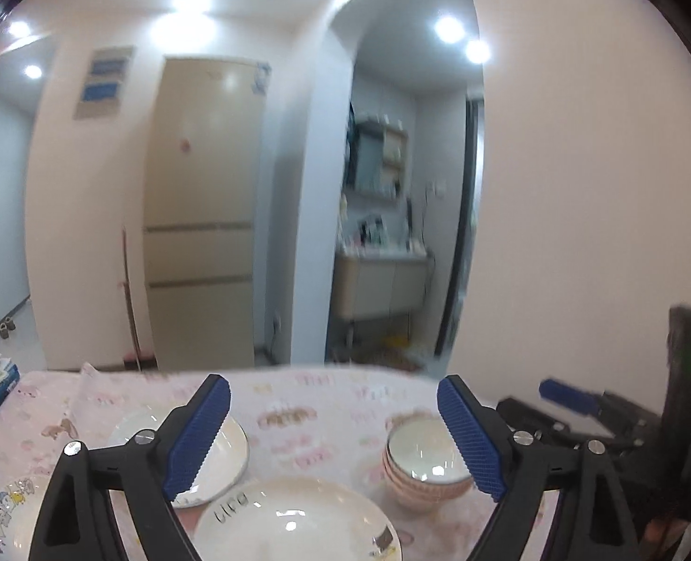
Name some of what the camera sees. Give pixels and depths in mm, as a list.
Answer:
- large plate (297, 534): 214 mm

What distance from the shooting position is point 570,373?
455 mm

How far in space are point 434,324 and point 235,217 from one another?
1.73 metres

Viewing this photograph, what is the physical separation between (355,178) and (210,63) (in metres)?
1.33

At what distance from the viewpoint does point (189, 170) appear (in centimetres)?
103.3

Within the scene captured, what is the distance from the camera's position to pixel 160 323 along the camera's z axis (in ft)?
3.61

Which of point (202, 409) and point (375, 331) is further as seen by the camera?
point (375, 331)

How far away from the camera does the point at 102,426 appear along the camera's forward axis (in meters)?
0.28

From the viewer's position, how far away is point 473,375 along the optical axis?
0.68 m

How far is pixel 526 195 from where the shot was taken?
0.54 meters

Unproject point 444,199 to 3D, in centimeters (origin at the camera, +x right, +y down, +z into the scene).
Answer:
(77.5, -64.5, 211.9)

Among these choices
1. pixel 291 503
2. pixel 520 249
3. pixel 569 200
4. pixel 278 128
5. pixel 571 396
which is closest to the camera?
pixel 571 396

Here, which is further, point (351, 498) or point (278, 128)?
point (278, 128)

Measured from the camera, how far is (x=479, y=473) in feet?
0.24

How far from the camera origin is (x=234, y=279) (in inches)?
49.67

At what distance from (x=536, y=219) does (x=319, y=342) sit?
1433 mm

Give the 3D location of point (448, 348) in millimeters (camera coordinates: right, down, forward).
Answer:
(903, 581, 2364)

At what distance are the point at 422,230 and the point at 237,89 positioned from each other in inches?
69.20
